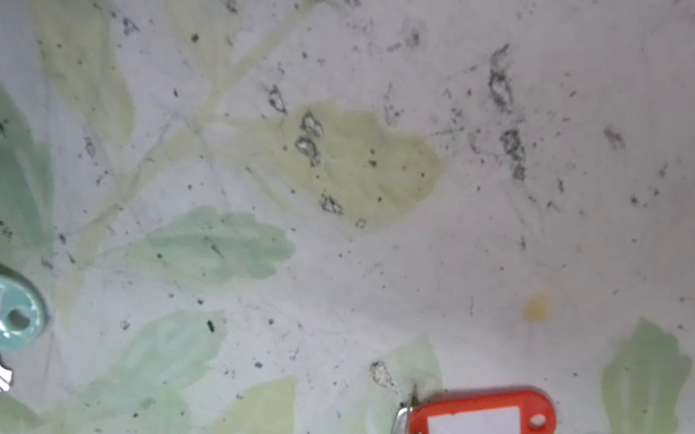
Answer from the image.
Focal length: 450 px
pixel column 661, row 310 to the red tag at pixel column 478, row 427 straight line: 6.5 cm
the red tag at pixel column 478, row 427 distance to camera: 13.5 cm
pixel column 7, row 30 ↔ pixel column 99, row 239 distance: 5.2 cm
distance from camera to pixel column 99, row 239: 14.4 cm
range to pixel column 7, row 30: 13.6 cm
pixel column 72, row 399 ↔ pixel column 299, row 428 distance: 7.4 cm
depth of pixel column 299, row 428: 14.8 cm
